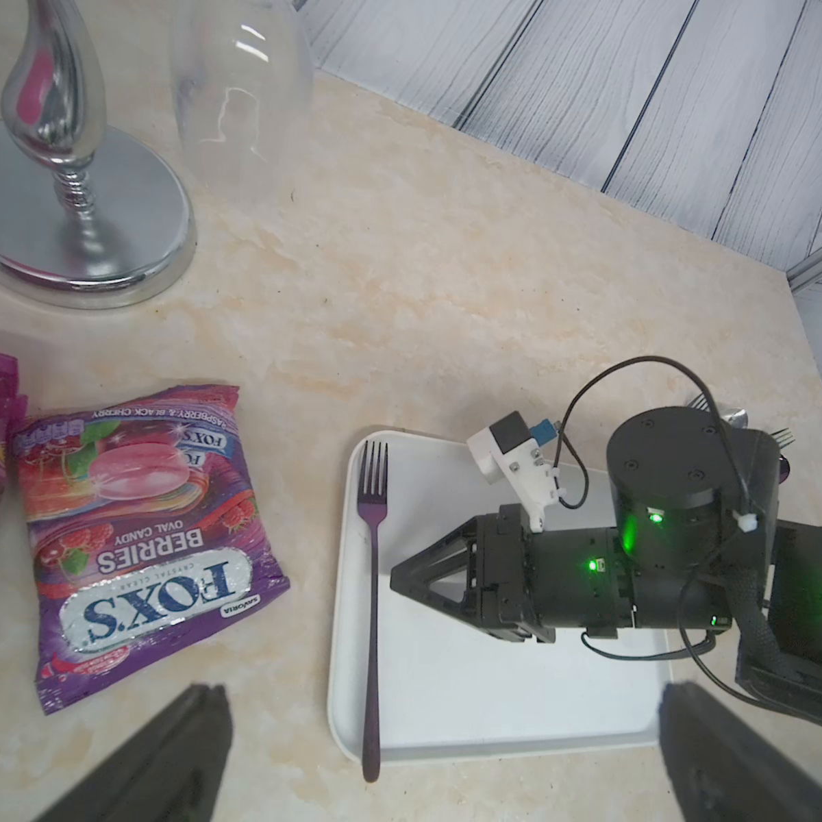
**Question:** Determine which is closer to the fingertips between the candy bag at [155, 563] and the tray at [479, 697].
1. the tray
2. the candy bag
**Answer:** 2

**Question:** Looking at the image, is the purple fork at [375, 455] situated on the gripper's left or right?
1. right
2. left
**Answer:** 2

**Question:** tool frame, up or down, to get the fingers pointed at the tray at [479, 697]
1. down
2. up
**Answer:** 1

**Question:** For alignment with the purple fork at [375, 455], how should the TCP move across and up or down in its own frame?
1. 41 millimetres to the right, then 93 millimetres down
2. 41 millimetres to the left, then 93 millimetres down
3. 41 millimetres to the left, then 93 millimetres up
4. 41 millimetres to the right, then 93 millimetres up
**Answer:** 2

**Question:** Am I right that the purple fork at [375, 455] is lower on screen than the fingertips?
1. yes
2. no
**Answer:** 2

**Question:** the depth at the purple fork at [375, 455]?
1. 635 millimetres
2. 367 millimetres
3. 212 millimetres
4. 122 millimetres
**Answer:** 2

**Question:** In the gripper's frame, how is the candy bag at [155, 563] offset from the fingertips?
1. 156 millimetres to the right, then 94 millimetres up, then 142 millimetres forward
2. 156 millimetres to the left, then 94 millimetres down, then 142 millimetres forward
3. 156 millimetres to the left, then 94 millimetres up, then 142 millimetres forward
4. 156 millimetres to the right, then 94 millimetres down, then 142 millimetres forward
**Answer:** 2

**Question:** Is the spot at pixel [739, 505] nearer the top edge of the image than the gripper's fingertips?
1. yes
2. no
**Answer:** 1

